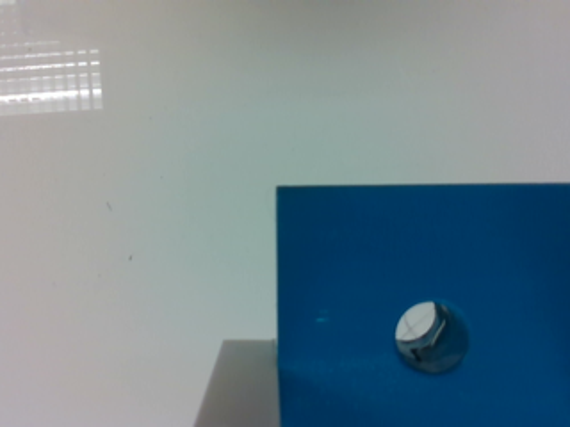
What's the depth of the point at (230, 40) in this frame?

0.297 m.

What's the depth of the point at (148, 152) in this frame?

0.301 m.

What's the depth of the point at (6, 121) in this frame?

0.301 m.

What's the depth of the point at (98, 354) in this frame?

0.307 m.

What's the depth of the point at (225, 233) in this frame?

0.302 m.

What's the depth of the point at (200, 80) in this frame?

0.298 m.

